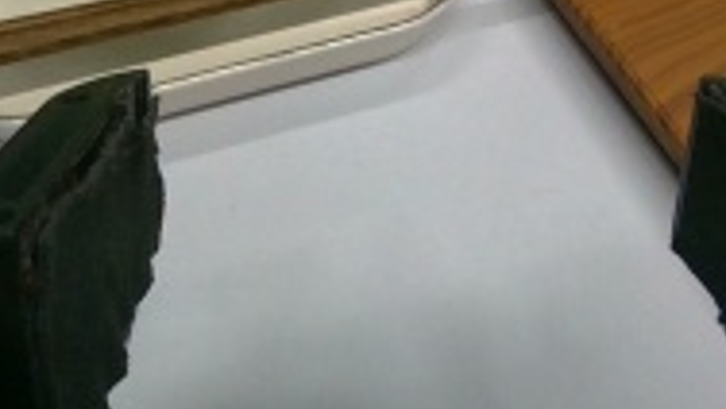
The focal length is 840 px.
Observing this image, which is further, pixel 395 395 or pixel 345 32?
pixel 345 32

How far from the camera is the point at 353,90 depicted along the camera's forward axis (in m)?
0.23

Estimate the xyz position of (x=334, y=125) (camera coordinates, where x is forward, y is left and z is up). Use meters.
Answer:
(0.219, 0.008, 0.021)

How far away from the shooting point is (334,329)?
0.608 feet

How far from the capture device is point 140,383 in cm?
17.6

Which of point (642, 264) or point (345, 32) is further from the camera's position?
point (345, 32)

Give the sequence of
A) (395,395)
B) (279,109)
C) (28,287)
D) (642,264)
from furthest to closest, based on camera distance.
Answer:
(279,109) > (642,264) > (395,395) > (28,287)

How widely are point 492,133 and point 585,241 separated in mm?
38

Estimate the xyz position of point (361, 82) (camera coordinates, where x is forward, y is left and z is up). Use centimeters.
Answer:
(22.8, 0.1, 3.4)

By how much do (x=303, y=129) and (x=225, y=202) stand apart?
3.0cm

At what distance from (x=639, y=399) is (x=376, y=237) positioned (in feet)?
0.21

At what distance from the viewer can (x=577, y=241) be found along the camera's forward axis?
0.660 ft

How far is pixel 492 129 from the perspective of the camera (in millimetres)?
221

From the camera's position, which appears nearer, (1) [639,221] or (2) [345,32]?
(1) [639,221]

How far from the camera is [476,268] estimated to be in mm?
196

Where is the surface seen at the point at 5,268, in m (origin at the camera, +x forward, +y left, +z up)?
(0.067, 0.029, -0.005)

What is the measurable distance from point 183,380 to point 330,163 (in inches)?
2.54

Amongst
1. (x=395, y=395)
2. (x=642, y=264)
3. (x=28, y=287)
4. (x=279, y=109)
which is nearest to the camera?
(x=28, y=287)

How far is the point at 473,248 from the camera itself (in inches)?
7.81

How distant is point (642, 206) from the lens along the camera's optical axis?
0.681ft

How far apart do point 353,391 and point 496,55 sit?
108mm

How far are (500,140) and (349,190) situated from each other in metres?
0.04

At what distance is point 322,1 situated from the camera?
245 mm
